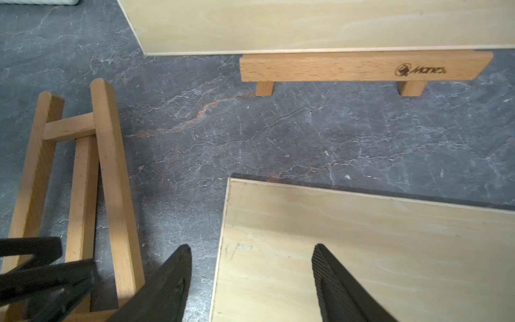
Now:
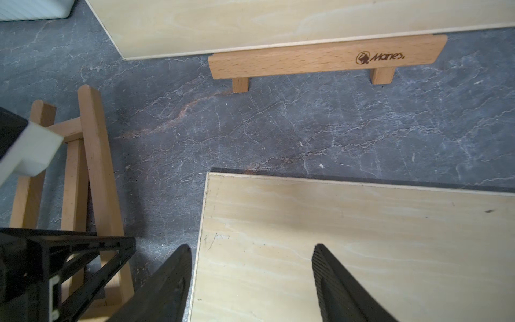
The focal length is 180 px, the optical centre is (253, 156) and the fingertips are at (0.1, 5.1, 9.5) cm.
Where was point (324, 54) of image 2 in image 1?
[364, 63]
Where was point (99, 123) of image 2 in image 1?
[113, 119]
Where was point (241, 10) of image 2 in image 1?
[280, 11]
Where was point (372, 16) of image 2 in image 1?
[417, 27]
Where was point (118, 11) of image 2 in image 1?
[146, 3]
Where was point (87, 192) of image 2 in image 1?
[96, 192]
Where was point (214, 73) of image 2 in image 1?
[244, 75]
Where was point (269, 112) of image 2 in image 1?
[294, 118]
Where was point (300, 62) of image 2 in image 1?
[337, 70]
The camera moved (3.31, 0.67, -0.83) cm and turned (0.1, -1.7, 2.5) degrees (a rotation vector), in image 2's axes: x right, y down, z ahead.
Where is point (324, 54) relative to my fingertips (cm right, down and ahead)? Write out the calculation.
Match in image 1: (364, 63)
Lens distortion: small
Corrected for the turn = (364, 63) rotated by (-0.1, 1.7, -2.5) degrees = (367, 57)
Shift in x = 367 - 324 = 43 px
Pixels from centre = 367 - 253 = 114 px
Depth = (focal length · move right - pixels from centre · move ahead) / shift = (180 · 3.31 - 114 · (-0.83)) / 43 = (595.8 - (-94.62)) / 43 = 690.42 / 43 = 16.1 cm
Right of the camera ≈ 6.4 cm
Down from the camera ≈ -8.5 cm
Offset = (right, down, depth) - fingertips = (6.4, -8.5, 16.1) - (0.1, 5.1, 9.5) = (6.3, -13.6, 6.6) cm
Between the fingers? no
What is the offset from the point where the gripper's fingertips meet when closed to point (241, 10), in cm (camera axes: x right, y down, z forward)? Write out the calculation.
Match in image 1: (280, 11)
Lens distortion: small
Corrected for the turn = (280, 11) rotated by (-0.1, 1.7, -2.5) degrees = (279, 10)
Shift in x = 279 - 241 = 38 px
Pixels from centre = 279 - 253 = 26 px
Depth = (focal length · move right - pixels from centre · move ahead) / shift = (180 · 3.31 - 26 · (-0.83)) / 38 = (595.8 - (-21.58)) / 38 = 617.38 / 38 = 16.2 cm
Right of the camera ≈ -1.1 cm
Down from the camera ≈ -12.3 cm
Offset = (right, down, depth) - fingertips = (-1.1, -12.3, 16.2) - (0.1, 5.1, 9.5) = (-1.2, -17.4, 6.7) cm
Between the fingers? no
